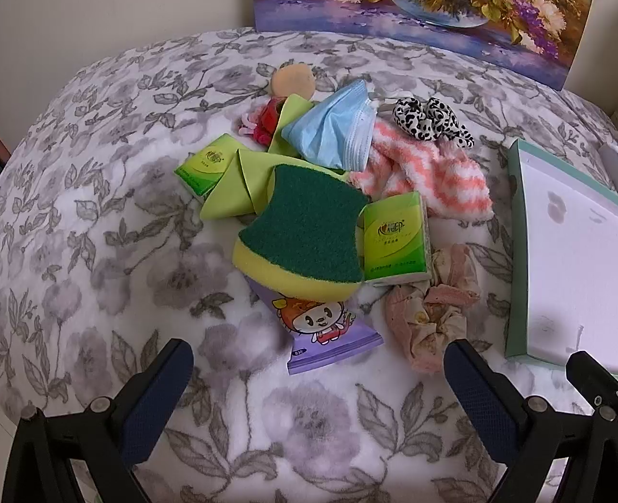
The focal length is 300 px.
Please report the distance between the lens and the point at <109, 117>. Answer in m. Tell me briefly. Looks like 0.337 m.
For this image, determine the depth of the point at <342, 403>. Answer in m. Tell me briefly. The depth is 0.181 m.
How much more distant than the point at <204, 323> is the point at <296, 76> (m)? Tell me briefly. Looks like 0.067 m.
